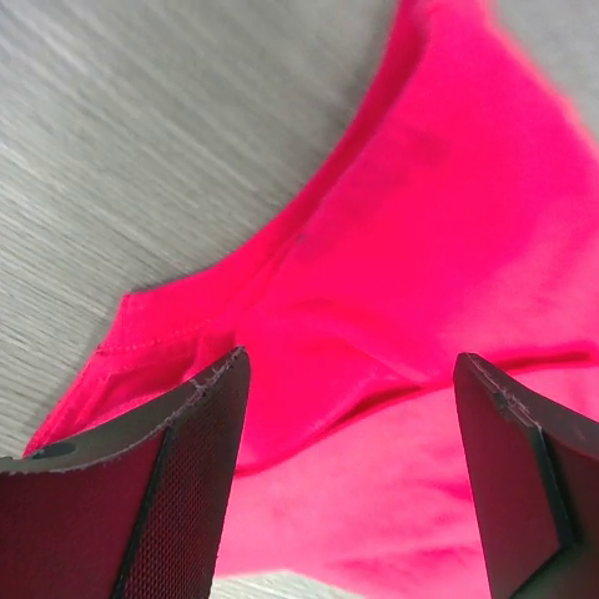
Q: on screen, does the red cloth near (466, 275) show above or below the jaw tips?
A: The red cloth near (466, 275) appears above the jaw tips in the camera image.
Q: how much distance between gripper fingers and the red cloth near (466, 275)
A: About 61 mm from the red cloth near (466, 275).
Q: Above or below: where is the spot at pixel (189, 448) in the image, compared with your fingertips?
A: The spot at pixel (189, 448) appears below the fingertips in the image.
